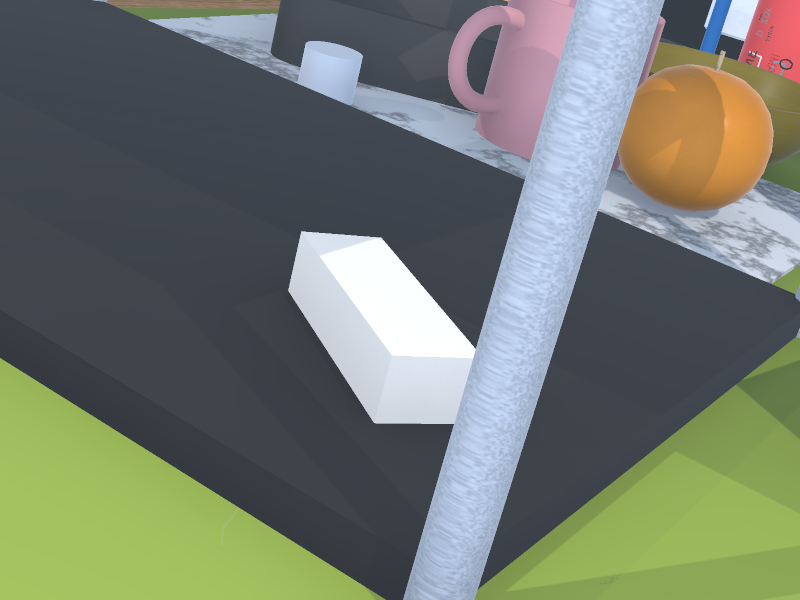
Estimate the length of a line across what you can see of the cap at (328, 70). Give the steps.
True span: about 3.1 cm
Edge pixels: (301, 65), (357, 77)
Apparent span = sqrt((357 - 301)^2 + (77 - 65)^2) = 57 px
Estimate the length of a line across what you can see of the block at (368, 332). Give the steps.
True span: about 3.6 cm
Edge pixels: (332, 356), (428, 294)
Apparent span = sqrt((428 - 332)^2 + (356 - 294)^2) = 114 px
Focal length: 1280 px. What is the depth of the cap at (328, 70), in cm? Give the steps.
Depth = focal length * true span / apparent span = 1280 * 3.1 / 57 = 69.6 cm
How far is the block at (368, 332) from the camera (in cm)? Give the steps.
Depth = focal length * true span / apparent span = 1280 * 3.6 / 114 = 40.4 cm
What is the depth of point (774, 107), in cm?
82.3
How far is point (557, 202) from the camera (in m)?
0.257
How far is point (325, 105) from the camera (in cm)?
65.0
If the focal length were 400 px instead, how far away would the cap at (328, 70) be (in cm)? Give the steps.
Depth = focal length * true span / apparent span = 400 * 3.1 / 57 = 21.8 cm
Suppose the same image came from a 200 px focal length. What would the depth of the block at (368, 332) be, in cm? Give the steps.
Depth = focal length * true span / apparent span = 200 * 3.6 / 114 = 6.3 cm
